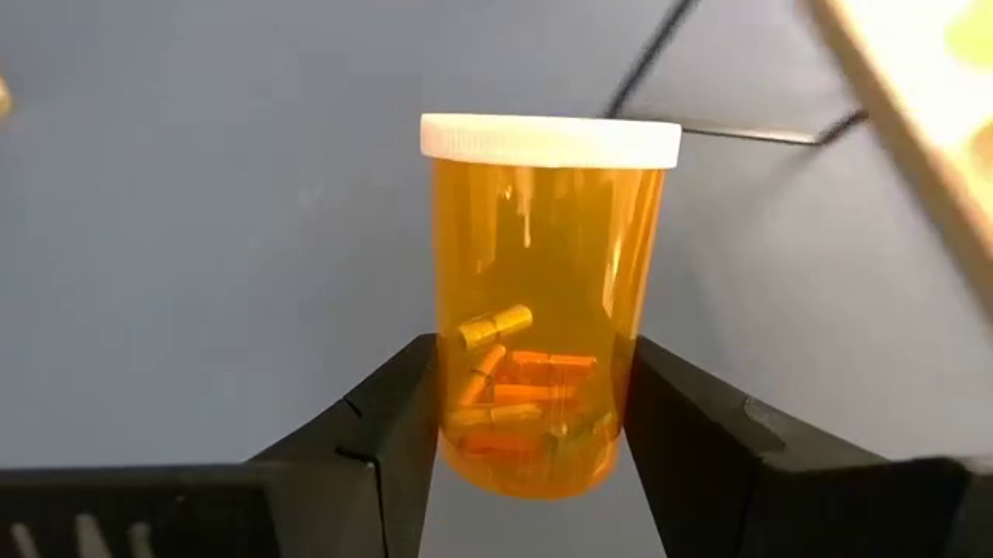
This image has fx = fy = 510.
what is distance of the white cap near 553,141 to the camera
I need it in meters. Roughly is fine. 0.07 meters.
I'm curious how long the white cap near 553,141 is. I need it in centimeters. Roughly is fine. That's around 4 centimeters.
